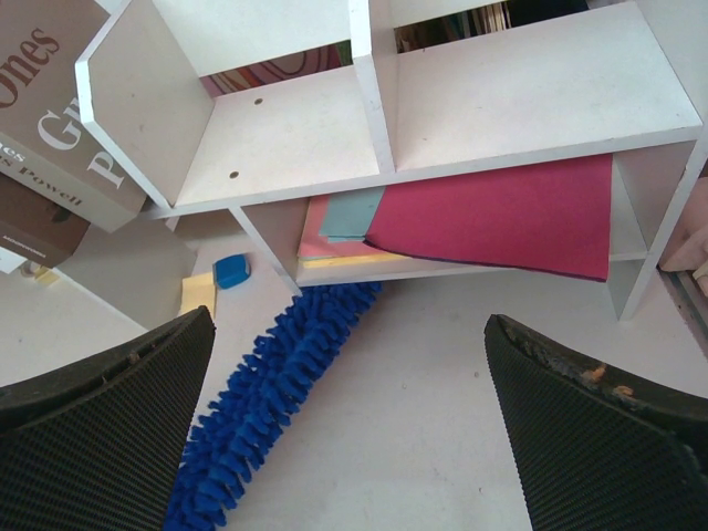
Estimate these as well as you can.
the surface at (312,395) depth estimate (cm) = 49.9
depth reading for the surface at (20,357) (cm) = 67.5
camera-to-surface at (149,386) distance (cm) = 10.4
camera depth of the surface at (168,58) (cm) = 36.6
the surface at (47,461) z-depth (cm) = 6.9
